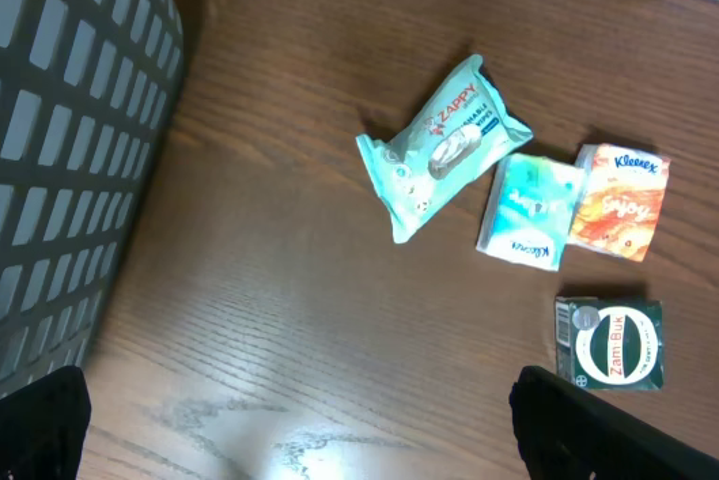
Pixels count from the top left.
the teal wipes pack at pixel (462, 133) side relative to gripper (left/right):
Right.
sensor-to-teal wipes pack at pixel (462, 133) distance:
296 mm.
